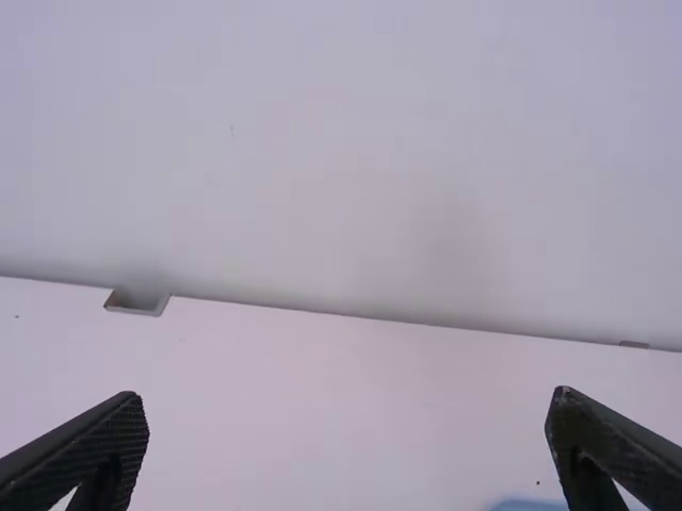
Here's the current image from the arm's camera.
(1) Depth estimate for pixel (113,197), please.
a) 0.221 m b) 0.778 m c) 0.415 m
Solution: c
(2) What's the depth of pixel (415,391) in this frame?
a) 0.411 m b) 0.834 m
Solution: a
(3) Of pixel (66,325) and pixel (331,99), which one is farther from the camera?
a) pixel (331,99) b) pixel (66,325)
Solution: b
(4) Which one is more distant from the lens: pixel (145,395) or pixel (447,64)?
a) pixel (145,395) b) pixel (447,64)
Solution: a
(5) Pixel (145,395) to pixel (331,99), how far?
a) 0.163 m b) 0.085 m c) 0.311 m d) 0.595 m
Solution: c
